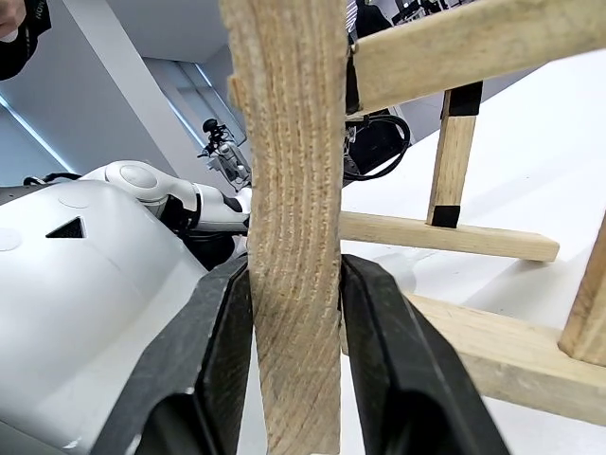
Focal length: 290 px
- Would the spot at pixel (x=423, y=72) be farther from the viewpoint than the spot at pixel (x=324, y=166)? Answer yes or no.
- yes
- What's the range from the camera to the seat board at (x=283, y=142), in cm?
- 8.1 cm
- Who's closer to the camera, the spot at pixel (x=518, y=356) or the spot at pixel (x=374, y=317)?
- the spot at pixel (x=374, y=317)
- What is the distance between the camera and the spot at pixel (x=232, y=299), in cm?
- 7.1 cm
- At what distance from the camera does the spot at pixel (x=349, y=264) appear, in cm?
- 8.5 cm
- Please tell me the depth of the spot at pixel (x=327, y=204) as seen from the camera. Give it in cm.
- 8.3 cm
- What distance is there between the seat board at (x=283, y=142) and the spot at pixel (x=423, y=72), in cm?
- 7.8 cm
